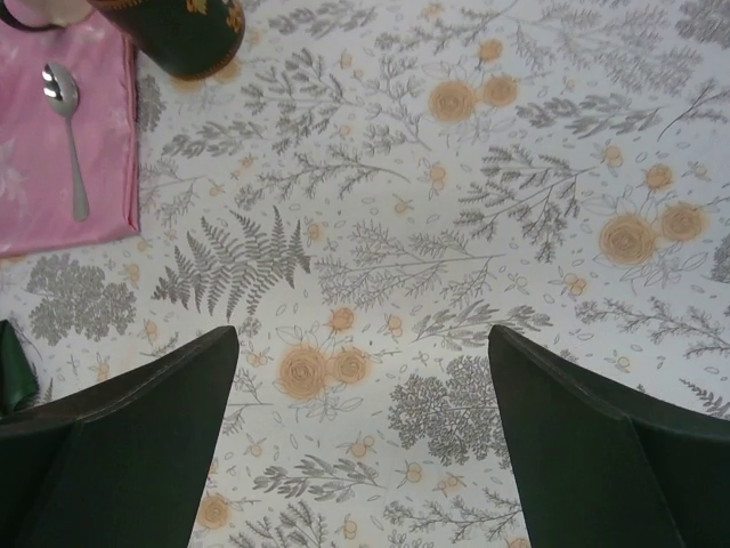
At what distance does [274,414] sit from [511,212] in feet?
0.85

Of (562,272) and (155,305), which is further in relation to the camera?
(155,305)

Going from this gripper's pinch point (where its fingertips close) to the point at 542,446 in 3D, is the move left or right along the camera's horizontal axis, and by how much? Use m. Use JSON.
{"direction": "right", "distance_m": 0.043}

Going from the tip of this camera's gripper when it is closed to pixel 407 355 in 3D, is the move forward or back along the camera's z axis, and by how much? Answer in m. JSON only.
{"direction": "forward", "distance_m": 0.216}

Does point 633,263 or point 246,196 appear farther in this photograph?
point 246,196

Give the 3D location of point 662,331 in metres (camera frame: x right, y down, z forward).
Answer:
(0.221, 0.039, 0.331)

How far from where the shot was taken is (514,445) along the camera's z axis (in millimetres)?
123

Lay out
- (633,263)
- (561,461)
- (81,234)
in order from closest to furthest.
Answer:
1. (561,461)
2. (633,263)
3. (81,234)

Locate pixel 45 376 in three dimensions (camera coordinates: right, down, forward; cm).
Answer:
(-31.1, 9.4, 43.0)

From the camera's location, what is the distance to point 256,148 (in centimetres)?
41.7

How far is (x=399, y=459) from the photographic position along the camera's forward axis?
1.166ft

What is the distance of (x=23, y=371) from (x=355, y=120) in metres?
0.39

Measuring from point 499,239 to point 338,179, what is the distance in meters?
0.15

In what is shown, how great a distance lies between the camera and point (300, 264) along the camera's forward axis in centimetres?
39.3

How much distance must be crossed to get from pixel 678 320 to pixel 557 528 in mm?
302

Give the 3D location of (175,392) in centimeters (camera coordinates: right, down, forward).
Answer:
(-4.3, 2.6, 10.2)

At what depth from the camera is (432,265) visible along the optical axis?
0.37 metres

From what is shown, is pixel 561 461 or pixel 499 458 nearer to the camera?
pixel 561 461

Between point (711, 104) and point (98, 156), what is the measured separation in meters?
0.55

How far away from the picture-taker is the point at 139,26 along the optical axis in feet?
1.20

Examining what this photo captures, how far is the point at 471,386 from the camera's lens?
352 mm

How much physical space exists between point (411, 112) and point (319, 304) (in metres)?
0.18

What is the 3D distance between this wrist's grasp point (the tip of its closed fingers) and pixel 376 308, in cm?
22.6

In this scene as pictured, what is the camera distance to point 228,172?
1.376 feet

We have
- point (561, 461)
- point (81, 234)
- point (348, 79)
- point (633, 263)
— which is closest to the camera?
point (561, 461)

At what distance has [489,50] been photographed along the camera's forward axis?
38.5 centimetres

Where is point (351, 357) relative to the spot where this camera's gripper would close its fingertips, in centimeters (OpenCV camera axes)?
(-1.0, 4.6, 22.4)
